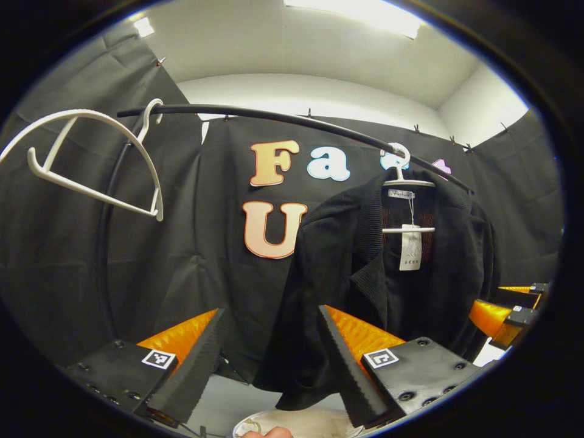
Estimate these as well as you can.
The camera's distance to the spot at pixel (375, 294) comes out to 27.1 cm.
The vector from the spot at pixel (216, 88) to the spot at pixel (271, 76) has a length of 55.4 cm.
In this image, the depth of the spot at pixel (274, 237) is roughly 99.6 cm.
Comparing the spot at pixel (401, 239) with the spot at pixel (339, 179), the nearer to the camera is the spot at pixel (401, 239).
Seen from the camera, the spot at pixel (271, 76) lies at a depth of 143.0 cm.
